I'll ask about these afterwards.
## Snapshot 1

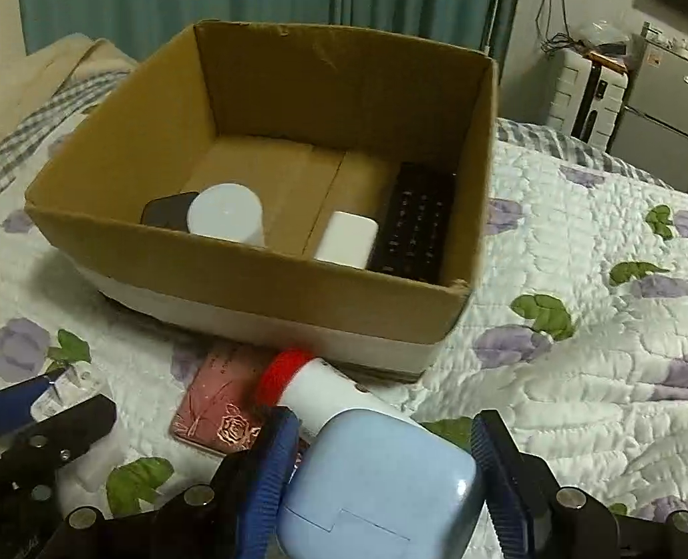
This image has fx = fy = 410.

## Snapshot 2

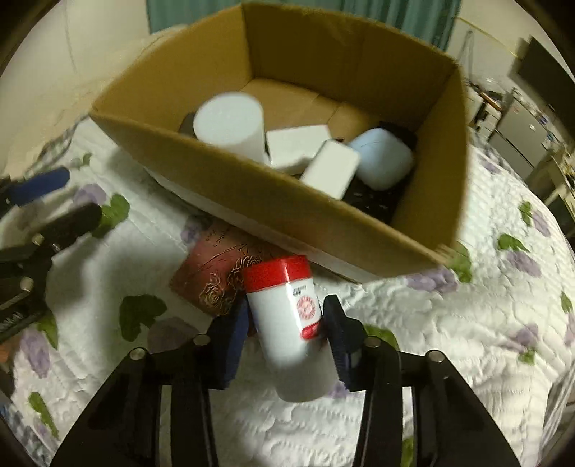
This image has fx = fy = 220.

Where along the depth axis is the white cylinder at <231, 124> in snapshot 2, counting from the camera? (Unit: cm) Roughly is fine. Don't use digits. Eight centimetres.
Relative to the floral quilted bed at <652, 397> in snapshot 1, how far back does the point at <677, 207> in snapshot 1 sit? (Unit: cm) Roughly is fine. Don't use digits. Twelve centimetres.
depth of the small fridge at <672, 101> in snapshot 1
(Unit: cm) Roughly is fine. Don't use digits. One hundred eight centimetres.
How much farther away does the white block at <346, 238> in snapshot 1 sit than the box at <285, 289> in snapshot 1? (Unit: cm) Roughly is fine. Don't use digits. Six centimetres.
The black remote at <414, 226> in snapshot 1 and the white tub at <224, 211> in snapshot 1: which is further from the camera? The black remote.
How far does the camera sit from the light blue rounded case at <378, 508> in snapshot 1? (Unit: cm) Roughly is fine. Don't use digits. Nine centimetres.
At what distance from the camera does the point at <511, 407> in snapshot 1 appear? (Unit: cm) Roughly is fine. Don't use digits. Eighteen centimetres.
